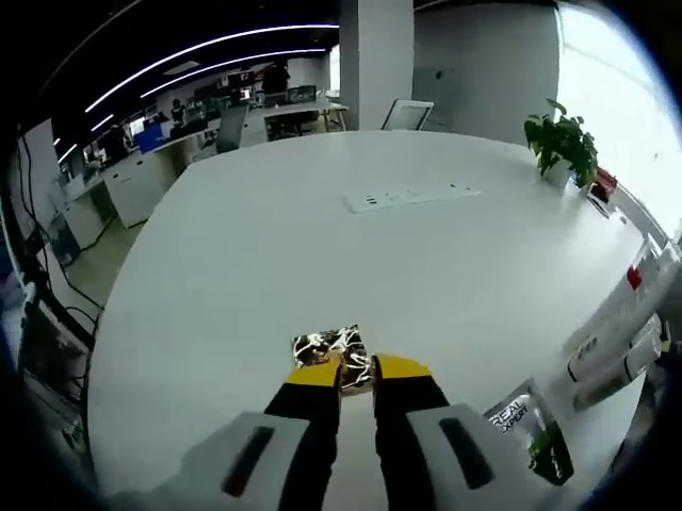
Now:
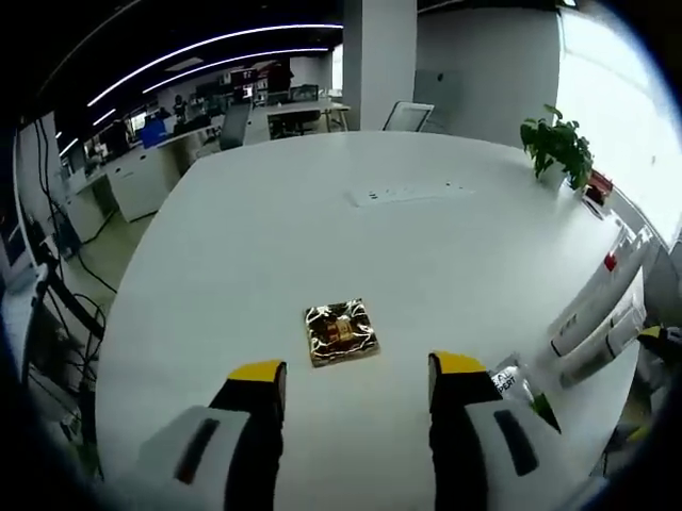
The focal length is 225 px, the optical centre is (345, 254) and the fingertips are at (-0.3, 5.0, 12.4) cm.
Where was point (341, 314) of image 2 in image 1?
[334, 343]
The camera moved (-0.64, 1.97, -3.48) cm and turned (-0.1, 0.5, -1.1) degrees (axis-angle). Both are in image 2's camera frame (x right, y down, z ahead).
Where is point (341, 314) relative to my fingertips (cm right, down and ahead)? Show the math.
In image 1: (334, 343)
Lens distortion: too large to triangulate
Depth ≈ 22.5 cm
Right of the camera = (x − centre x) × depth / focal length = (341 − 345) × 22.5 / 225 = -0.4 cm
Down from the camera = (y − centre y) × depth / focal length = (314 − 254) × 22.5 / 225 = 6.0 cm
Offset = (right, down, depth) − fingertips = (-0.4, 6.0, 22.5) − (-0.3, 5.0, 12.4) = (-0.1, 1.0, 10.1) cm
Between the fingers? no
